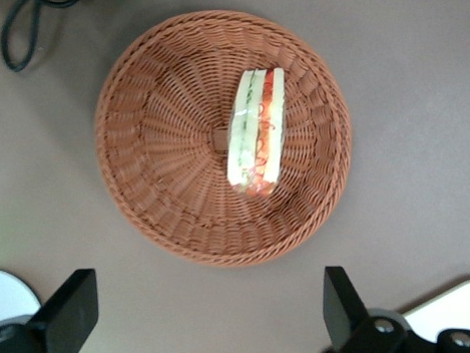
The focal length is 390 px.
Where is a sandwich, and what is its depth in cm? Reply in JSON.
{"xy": [257, 130], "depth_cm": 37.6}
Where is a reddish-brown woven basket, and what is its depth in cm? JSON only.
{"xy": [158, 99], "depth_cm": 47.2}
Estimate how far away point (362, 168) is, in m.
0.48
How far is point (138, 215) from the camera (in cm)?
47.0
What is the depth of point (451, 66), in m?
0.44
